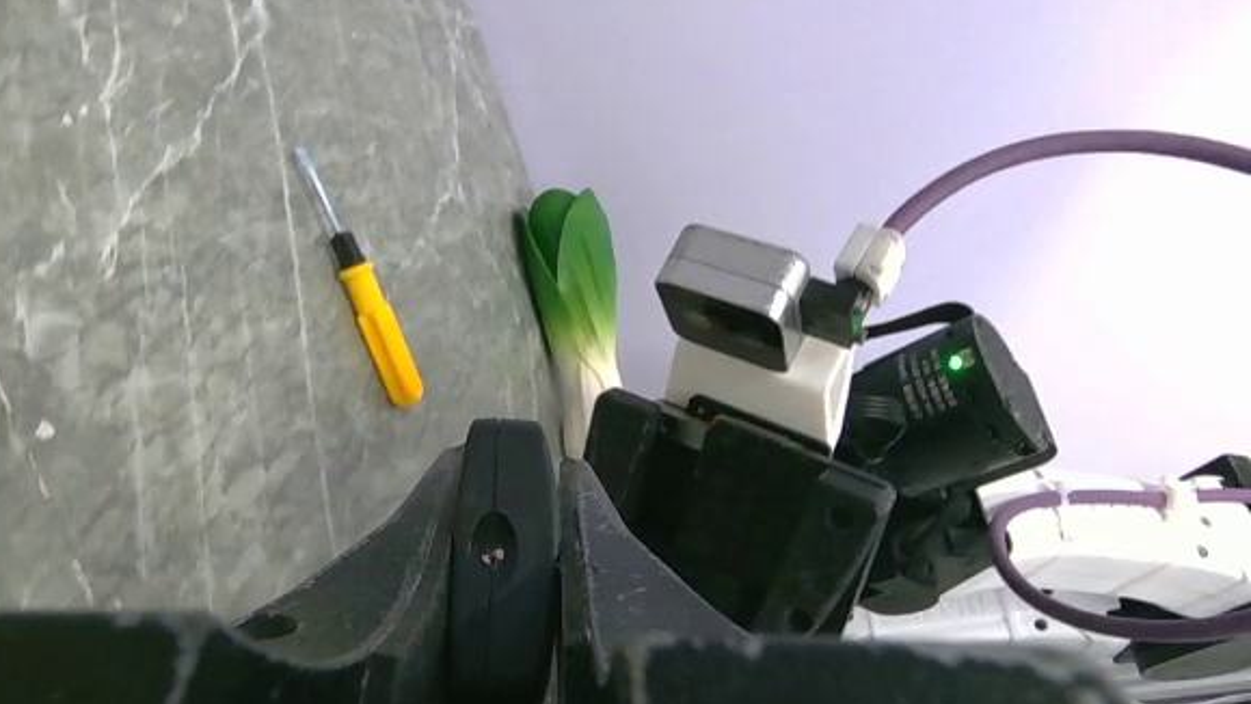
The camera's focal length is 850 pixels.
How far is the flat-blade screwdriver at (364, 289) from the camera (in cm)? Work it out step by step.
Physical span: about 14.5 cm
Edge pixels: (312, 158), (410, 404)
Span in the image = sqrt((410 - 312)^2 + (404 - 158)^2) = 265 px
Depth = focal length * physical span / span in the image = 850 * 14.5 / 265 = 46.5 cm
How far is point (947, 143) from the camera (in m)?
0.73
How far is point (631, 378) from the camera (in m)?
0.86
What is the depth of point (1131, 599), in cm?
43.4
